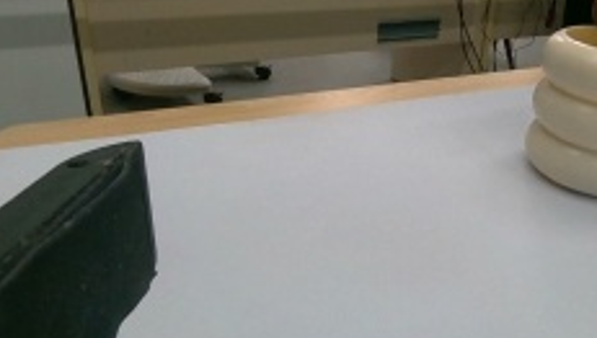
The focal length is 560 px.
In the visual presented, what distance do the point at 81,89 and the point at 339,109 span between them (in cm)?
107.8

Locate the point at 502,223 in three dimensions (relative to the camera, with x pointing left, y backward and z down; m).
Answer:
(-0.126, -0.336, 0.033)

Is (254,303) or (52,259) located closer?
(52,259)

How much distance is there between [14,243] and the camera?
66 mm

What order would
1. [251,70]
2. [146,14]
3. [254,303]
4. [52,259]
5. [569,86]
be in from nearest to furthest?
[52,259] < [254,303] < [569,86] < [146,14] < [251,70]

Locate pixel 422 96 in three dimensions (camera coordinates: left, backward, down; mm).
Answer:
(-131, -578, -76)

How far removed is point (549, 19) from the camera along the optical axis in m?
1.712

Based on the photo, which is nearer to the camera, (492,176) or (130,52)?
(492,176)

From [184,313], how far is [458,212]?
174 millimetres

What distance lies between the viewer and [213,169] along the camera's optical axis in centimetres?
40.1

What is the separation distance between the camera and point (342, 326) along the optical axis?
267mm

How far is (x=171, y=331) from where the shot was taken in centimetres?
26.7

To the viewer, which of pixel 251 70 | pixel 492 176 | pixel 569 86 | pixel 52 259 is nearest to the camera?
pixel 52 259

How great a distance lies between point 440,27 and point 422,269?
1.486 m

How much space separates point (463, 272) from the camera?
0.297m

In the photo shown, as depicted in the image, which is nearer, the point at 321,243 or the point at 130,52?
the point at 321,243

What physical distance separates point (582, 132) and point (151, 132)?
31.5 centimetres

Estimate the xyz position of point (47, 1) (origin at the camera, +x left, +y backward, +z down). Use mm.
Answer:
(557, -1295, -379)

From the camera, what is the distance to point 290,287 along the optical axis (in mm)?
290

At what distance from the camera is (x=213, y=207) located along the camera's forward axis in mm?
357

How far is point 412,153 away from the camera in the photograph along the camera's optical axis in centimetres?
42.1

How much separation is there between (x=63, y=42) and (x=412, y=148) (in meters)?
1.145

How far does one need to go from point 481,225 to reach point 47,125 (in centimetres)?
38.0
